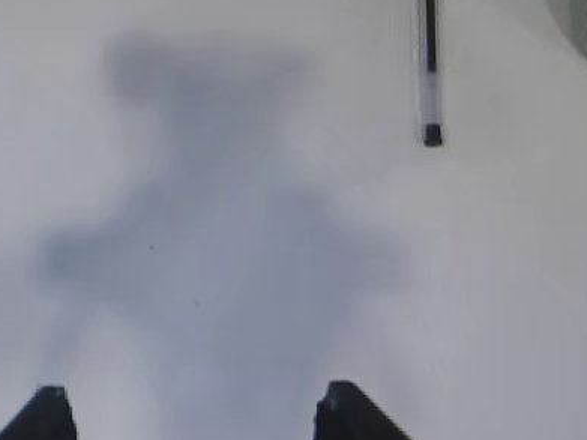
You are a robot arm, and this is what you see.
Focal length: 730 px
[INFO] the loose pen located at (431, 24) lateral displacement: right 12.6cm
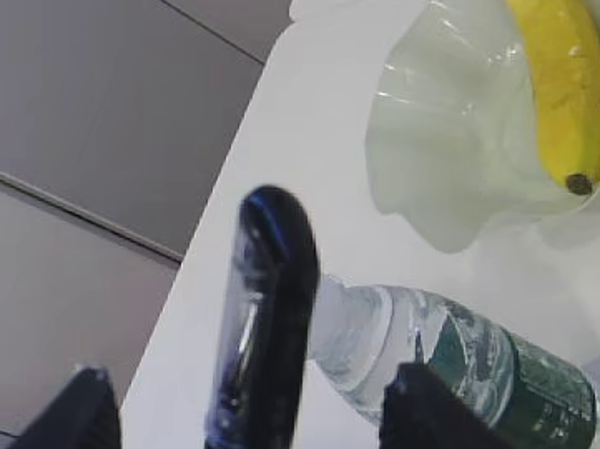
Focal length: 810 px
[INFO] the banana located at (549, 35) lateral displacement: right 18.2cm
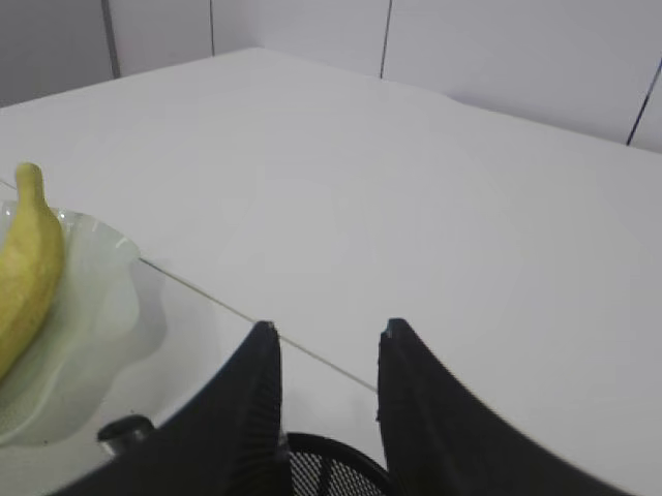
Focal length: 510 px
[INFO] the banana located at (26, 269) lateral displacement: left 19.5cm
